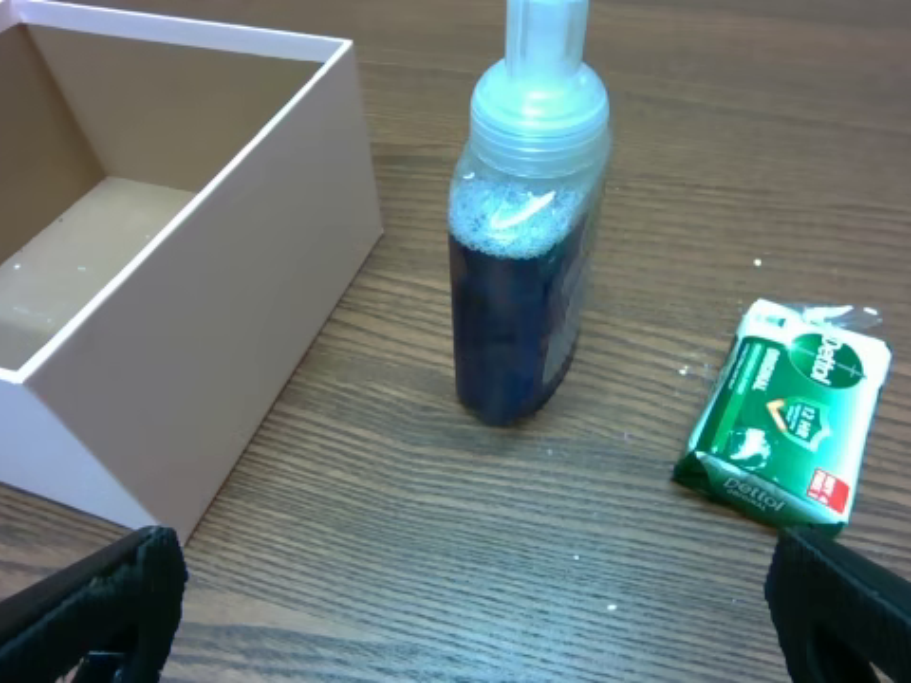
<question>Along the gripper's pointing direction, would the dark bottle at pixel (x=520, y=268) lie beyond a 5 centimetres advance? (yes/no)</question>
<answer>Yes.</answer>
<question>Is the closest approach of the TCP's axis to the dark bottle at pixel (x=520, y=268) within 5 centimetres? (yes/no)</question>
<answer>Yes.</answer>
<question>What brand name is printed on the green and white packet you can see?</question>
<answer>Dettol</answer>
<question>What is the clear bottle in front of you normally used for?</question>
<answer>Dispensing liquid or foam</answer>
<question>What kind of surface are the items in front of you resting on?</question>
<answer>A brown wood-grain tabletop</answer>
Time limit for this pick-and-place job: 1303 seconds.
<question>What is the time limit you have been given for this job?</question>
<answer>1303 seconds</answer>
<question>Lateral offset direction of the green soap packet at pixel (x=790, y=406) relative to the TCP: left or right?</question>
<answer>Right.</answer>
